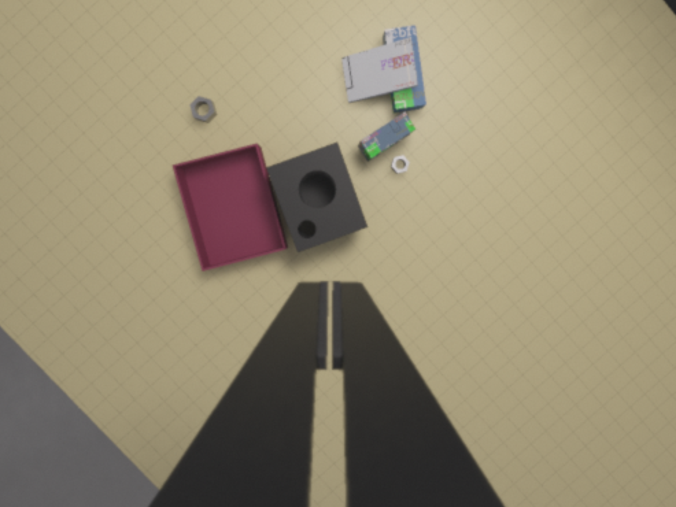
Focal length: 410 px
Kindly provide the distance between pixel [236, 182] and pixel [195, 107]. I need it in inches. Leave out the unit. 3.9
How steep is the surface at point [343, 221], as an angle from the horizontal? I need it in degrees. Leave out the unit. 0
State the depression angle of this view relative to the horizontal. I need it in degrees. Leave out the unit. 84
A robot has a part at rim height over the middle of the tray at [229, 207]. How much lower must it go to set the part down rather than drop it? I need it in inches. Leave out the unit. 1.1
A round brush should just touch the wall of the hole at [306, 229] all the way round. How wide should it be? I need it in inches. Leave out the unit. 0.8
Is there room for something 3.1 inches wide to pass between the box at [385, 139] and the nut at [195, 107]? yes
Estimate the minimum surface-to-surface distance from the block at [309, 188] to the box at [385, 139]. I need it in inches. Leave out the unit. 1.1
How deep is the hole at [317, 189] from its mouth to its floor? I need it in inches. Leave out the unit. 1.6
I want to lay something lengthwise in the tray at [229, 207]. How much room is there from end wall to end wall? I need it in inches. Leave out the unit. 4.8
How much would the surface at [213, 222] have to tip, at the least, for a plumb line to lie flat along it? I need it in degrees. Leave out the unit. 90
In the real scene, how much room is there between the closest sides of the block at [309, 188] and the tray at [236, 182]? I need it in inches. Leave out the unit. 0.2
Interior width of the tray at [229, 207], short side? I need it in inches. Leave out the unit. 3.7
